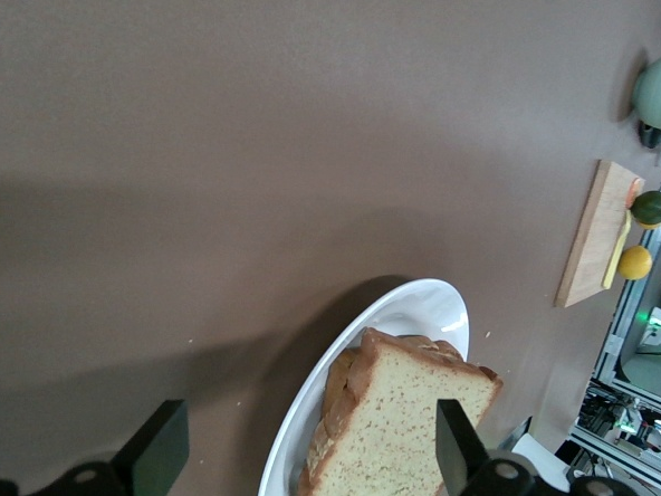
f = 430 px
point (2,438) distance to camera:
158 mm.
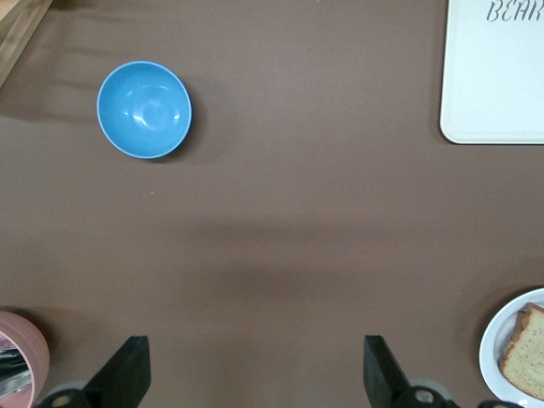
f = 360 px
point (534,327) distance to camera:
557 mm.
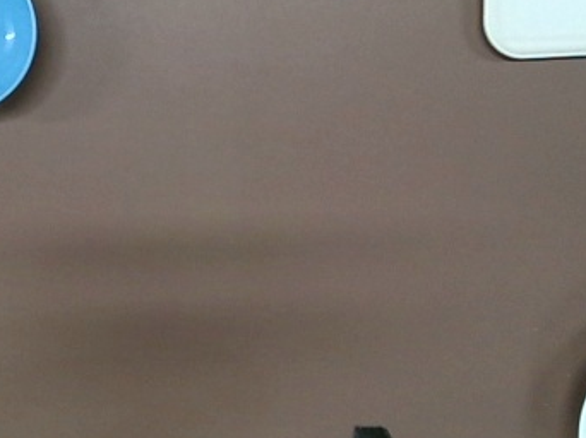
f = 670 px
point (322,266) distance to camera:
612 mm.
